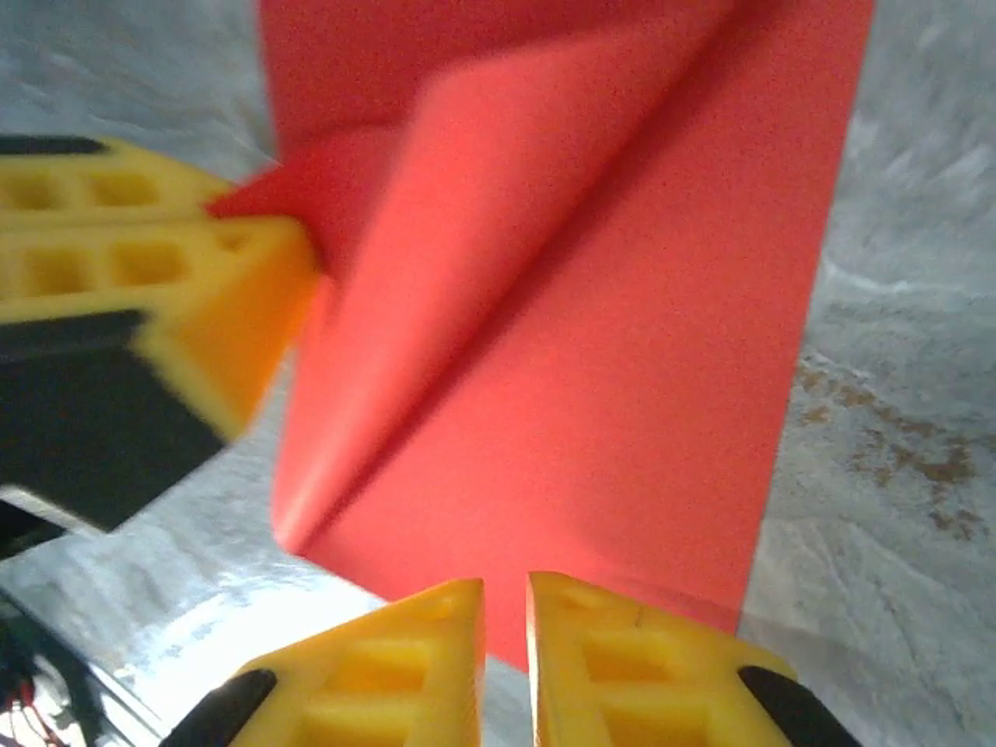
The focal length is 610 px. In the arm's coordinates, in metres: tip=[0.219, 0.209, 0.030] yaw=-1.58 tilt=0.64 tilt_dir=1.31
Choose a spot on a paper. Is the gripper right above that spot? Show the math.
Paper: pixel (623, 358)
Where the gripper would land: (565, 550)
Offset right in the image ≈ 0.010 m
Offset up in the image ≈ 0.036 m
Image right, in the arm's axes = (cos(yaw), sin(yaw)) = (cos(-1.58), sin(-1.58)) = (-0.009, -1.000)
Image up, in the arm's axes = (-sin(yaw), cos(yaw)) = (1.000, -0.009)
Move = offset right × image right + offset up × image up = 0.010 × (-0.009, -1.000) + 0.036 × (1.000, -0.009) = (0.036, -0.010) m
New position = tip + move = (0.219, 0.209) + (0.036, -0.010) = (0.255, 0.199) m
Length of the move = √(0.036² + (-0.010)²) = 0.037 m
Lined up (within 0.02 m)? 0.037 ≥ 0.02, so no
